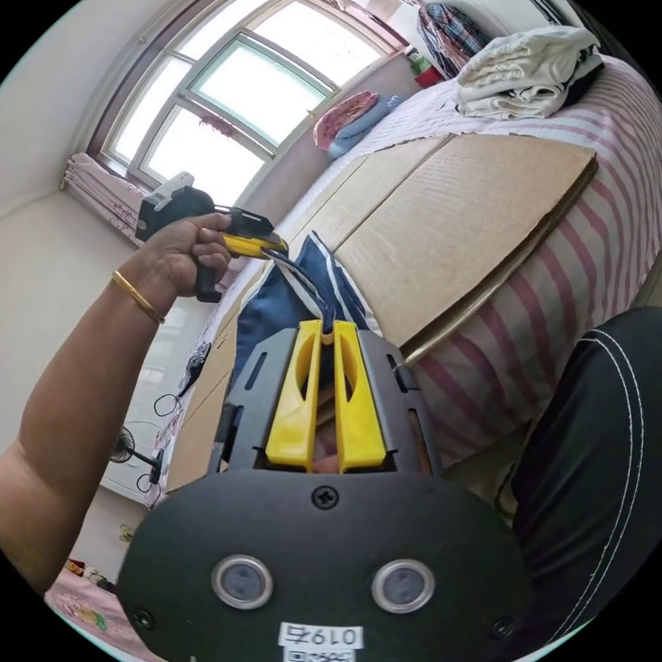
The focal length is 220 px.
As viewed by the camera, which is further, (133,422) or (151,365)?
(151,365)

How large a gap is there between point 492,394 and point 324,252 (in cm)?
44.6

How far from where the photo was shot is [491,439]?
379mm

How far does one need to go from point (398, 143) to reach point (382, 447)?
0.95 metres

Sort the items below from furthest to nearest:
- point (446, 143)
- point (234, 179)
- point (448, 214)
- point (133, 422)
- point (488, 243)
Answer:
point (234, 179) → point (133, 422) → point (446, 143) → point (448, 214) → point (488, 243)

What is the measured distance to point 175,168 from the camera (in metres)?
2.31

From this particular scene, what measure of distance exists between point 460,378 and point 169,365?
259.6 cm

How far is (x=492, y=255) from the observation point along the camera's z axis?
19.7 centimetres

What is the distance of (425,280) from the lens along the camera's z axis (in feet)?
0.84

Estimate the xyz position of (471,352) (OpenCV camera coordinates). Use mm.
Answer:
(158, 25, 228)

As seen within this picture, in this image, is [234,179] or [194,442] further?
[234,179]

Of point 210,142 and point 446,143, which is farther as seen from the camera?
point 210,142

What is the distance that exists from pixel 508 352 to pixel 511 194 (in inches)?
7.74

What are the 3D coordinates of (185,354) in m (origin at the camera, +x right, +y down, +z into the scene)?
(-1.663, 0.283, 2.272)

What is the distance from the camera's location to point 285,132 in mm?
2350

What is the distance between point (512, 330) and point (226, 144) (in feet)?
12.26

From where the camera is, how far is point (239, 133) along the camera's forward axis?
2.25 meters

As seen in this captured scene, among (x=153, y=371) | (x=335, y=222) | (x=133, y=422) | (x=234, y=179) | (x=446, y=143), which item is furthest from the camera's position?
(x=234, y=179)

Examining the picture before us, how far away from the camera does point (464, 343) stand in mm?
222

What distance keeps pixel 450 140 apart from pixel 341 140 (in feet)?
6.76

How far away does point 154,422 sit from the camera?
1.43m

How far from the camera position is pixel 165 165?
7.342ft

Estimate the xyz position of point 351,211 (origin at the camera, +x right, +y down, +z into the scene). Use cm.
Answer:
(6.2, -34.6, 60.3)
